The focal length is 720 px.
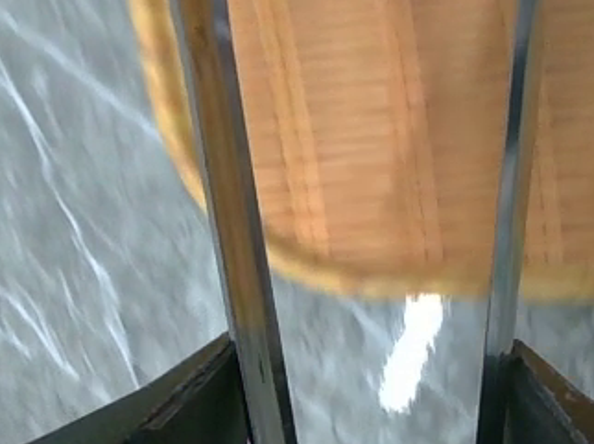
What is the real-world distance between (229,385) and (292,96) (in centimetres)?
9.7

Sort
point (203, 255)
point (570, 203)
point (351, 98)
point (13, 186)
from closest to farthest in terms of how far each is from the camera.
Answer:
point (570, 203) < point (351, 98) < point (203, 255) < point (13, 186)

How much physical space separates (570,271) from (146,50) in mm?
126

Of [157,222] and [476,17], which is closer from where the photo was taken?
[476,17]

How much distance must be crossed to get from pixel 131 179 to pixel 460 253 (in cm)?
11.8

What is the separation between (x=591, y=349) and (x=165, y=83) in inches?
5.58

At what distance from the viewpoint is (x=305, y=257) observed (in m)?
0.204

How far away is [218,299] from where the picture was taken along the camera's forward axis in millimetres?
251

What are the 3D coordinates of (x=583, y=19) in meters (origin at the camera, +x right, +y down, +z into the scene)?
(0.069, -0.049, 0.168)

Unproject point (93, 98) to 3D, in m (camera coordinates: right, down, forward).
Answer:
(-0.064, -0.039, 0.247)

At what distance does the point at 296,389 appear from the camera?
24.9 centimetres

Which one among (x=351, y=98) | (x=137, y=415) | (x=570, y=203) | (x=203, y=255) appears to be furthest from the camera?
(x=203, y=255)

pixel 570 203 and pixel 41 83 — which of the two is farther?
pixel 41 83

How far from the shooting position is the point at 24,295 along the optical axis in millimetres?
288

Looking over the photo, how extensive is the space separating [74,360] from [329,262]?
0.441ft

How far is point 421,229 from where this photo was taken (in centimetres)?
19.2

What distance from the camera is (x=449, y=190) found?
0.188m

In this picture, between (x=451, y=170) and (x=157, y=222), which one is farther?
(x=157, y=222)

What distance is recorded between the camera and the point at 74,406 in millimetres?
297

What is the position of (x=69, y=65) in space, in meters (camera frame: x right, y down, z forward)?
(-0.072, -0.050, 0.247)

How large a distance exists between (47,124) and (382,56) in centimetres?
12.6

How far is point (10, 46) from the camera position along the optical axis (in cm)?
25.5

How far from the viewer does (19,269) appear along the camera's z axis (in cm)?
28.5
